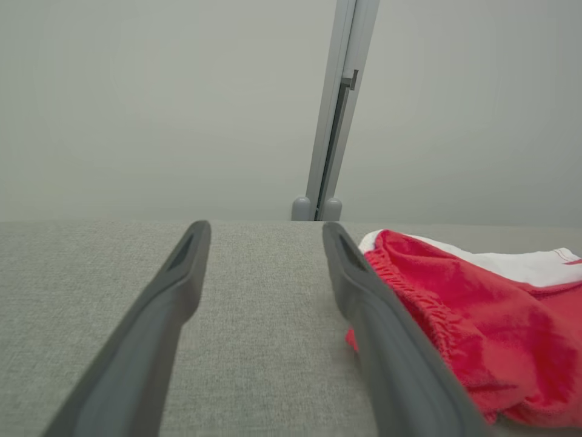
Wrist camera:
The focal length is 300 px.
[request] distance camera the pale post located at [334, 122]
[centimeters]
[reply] 59.7
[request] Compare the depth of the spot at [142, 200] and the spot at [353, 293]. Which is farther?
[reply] spot at [142, 200]
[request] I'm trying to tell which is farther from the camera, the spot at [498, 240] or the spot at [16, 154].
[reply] spot at [16, 154]
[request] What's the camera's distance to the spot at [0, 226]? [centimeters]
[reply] 29.8
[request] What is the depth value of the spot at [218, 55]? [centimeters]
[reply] 48.3
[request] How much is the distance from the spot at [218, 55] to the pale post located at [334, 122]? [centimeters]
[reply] 25.1
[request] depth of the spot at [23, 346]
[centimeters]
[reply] 17.6
